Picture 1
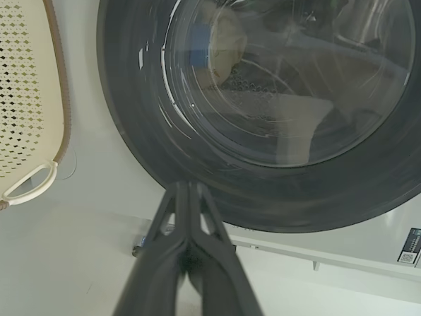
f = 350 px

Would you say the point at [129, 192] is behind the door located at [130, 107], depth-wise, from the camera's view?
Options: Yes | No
Yes
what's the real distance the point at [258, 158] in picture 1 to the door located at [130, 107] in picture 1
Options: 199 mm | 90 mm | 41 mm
199 mm
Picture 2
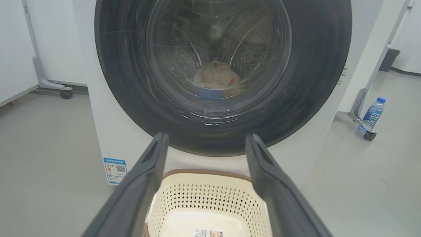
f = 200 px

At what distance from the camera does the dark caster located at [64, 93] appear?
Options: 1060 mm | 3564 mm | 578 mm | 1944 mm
1060 mm
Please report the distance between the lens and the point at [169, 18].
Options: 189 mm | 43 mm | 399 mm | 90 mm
399 mm
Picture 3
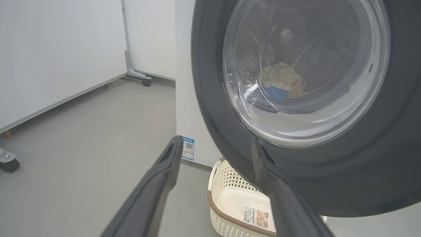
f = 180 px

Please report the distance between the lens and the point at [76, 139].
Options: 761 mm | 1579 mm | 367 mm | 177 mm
761 mm
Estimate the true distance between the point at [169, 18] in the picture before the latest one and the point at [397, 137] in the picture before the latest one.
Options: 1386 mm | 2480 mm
1386 mm
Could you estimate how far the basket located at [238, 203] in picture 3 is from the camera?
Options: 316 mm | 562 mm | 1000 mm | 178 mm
562 mm
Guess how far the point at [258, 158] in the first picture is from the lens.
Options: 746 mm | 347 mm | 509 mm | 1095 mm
509 mm
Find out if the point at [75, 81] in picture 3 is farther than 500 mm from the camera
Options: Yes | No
Yes
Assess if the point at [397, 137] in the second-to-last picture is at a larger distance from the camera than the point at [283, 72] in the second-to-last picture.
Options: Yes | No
Yes
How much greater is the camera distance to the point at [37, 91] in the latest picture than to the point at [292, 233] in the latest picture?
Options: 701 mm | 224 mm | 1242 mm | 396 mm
701 mm
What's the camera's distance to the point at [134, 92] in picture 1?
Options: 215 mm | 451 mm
451 mm
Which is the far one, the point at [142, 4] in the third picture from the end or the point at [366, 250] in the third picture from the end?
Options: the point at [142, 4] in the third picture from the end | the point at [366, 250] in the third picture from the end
the point at [366, 250] in the third picture from the end
